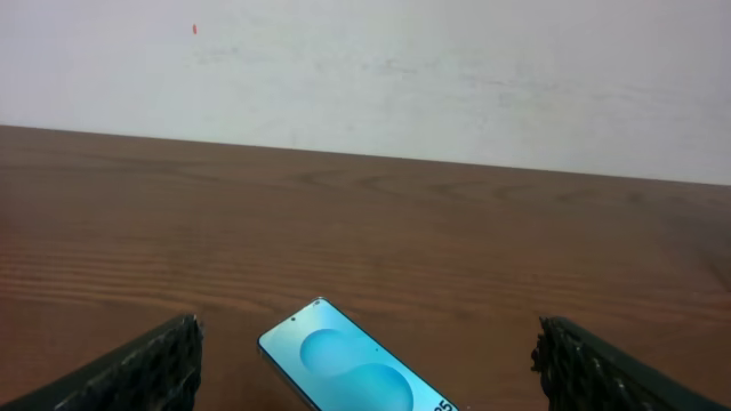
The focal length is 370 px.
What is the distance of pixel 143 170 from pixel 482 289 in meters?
0.45

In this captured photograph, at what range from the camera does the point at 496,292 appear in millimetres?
368

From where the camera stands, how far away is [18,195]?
15.96 inches

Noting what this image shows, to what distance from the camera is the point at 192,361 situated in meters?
0.09

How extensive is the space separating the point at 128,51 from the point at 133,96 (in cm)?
6.3

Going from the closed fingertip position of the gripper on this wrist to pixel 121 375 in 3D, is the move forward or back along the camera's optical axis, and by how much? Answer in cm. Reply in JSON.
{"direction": "back", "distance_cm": 2.7}

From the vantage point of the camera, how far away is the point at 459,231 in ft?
1.50

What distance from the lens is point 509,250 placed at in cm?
43.4

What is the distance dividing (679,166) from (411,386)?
2.385ft

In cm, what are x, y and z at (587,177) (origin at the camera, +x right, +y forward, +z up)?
(39.1, 66.0, 5.1)

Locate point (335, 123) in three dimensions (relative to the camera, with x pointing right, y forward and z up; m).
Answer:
(-0.054, 0.594, 0.132)

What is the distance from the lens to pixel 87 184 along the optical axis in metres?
0.44

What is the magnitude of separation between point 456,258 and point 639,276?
0.708ft

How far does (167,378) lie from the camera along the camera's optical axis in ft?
0.27

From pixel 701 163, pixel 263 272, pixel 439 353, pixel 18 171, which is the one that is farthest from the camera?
pixel 701 163

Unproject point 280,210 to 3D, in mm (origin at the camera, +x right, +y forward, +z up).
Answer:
(-106, 446, -5)

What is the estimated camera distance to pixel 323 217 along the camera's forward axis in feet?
1.46

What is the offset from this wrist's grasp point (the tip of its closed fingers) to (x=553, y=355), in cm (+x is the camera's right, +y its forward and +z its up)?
(5.0, 0.3, -0.6)

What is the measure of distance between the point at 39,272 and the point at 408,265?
33.3 centimetres

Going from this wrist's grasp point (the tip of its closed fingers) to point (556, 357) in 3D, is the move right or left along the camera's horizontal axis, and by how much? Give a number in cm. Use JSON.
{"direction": "right", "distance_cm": 5.0}

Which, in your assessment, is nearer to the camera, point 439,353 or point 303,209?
point 439,353

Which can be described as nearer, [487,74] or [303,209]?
[303,209]

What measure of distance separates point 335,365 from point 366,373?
0.02m

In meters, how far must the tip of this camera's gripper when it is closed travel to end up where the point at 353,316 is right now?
0.23

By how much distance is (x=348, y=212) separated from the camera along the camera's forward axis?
18.10 inches

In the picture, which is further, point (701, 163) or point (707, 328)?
point (701, 163)

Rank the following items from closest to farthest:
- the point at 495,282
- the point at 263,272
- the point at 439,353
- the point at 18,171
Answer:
the point at 439,353 < the point at 263,272 < the point at 495,282 < the point at 18,171
